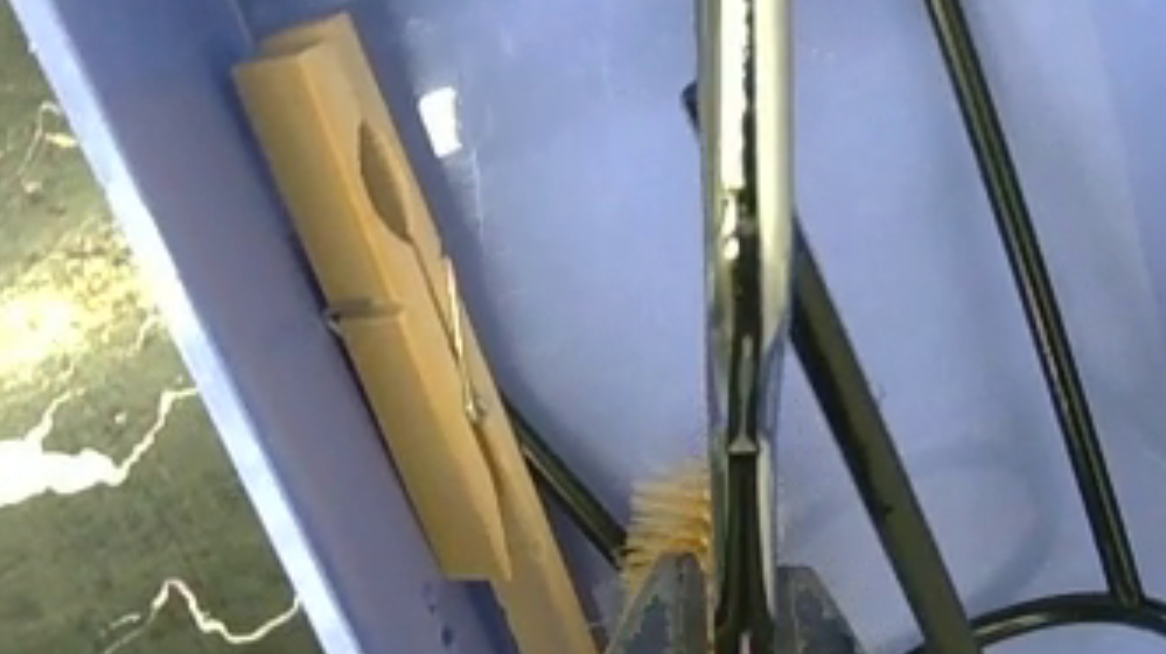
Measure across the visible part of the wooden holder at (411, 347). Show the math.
True size ≈ 1.9 cm
Edge pixels: (365, 392), (479, 346)
Apparent size = √((479 − 365)² + (392 − 346)²) = 123 px
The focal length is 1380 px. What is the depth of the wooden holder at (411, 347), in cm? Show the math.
Distance from the camera = focal length × true size ÷ apparent size = 1380 × 1.9 ÷ 123 = 21.3 cm
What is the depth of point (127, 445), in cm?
23.5
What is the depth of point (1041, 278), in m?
0.24
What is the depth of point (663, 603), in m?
0.13
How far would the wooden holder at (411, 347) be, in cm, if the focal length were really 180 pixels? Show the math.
Distance from the camera = focal length × true size ÷ apparent size = 180 × 1.9 ÷ 123 = 2.8 cm
